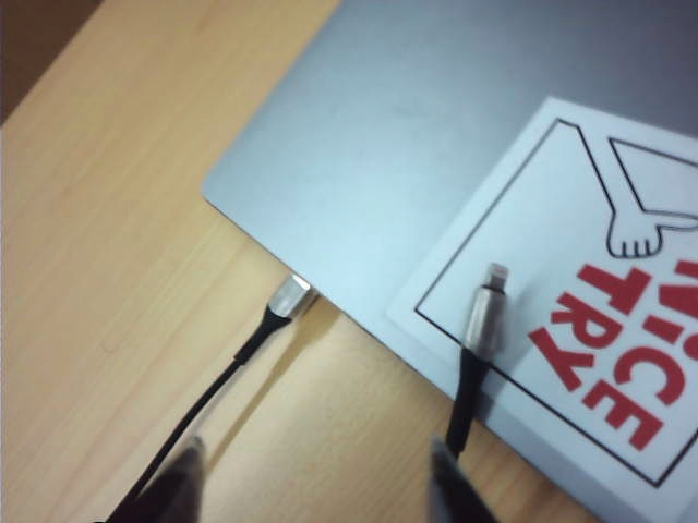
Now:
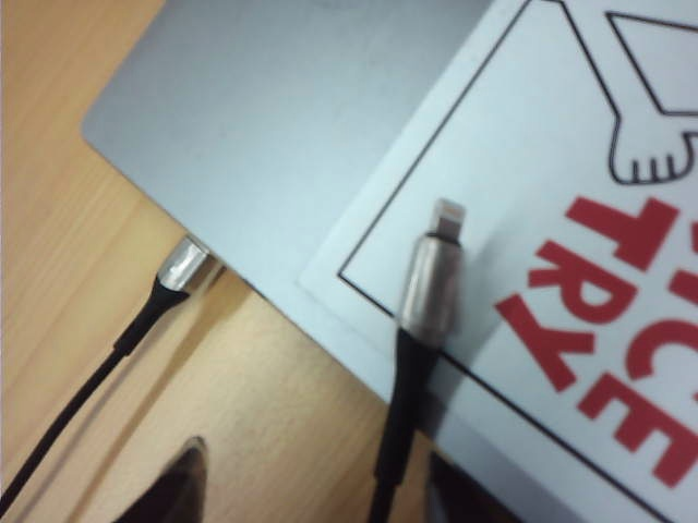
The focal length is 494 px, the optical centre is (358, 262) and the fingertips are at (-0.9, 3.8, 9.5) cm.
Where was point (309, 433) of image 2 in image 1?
[386, 424]
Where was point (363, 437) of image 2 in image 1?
[429, 426]
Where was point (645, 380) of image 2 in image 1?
[626, 385]
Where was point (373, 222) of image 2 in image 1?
[440, 274]
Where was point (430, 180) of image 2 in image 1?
[482, 246]
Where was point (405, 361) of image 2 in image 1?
[466, 371]
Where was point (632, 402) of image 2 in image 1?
[617, 398]
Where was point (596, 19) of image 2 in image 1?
[602, 142]
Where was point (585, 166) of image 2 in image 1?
[589, 244]
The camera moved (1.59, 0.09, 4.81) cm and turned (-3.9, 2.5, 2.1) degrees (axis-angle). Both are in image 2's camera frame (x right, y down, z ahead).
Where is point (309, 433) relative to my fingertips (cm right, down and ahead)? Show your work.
Match in image 1: (386, 424)
Lens distortion: small
Corrected for the turn = (386, 424) rotated by (3.9, -2.5, -2.1) degrees = (369, 387)
Shift in x = 369 - 309 = 60 px
Pixels from centre = 369 - 358 = 11 px
Depth = (focal length * move right - pixels from centre * move ahead) / shift = (494 * 1.59 - 11 * 4.81) / 60 = (785.46 - 52.91) / 60 = 732.55 / 60 = 12.2 cm
Right of the camera = (x - centre x) * depth / focal length = (309 - 358) * 12.2 / 494 = -1.2 cm
Down from the camera = (y - centre y) * depth / focal length = (433 - 262) * 12.2 / 494 = 4.2 cm
From the fingertips = (right, down, depth) - fingertips = (-1.2, 4.2, 12.2) - (-0.9, 3.8, 9.5) = (-0.3, 0.4, 2.7) cm
If I closed now, would that point be between the fingertips? no
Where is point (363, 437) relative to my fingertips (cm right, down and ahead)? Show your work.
Match in image 1: (429, 426)
Lens distortion: small
Corrected for the turn = (429, 426) rotated by (3.9, -2.5, -2.1) degrees = (411, 386)
Shift in y = 386 - 437 = -51 px
Pixels from centre = 386 - 262 = 124 px
Depth = (focal length * move down - pixels from centre * move ahead) / shift = (494 * 0.09 - 124 * 4.81) / (-51) = (44.46 - 596.44) / (-51) = -551.98 / (-51) = 10.8 cm
Right of the camera = (x - centre x) * depth / focal length = (363 - 358) * 10.8 / 494 = 0.1 cm
Down from the camera = (y - centre y) * depth / focal length = (437 - 262) * 10.8 / 494 = 3.8 cm
From the fingertips = (right, down, depth) - fingertips = (0.1, 3.8, 10.8) - (-0.9, 3.8, 9.5) = (1.0, 0.0, 1.3) cm
If I closed now, would that point be between the fingertips? maybe
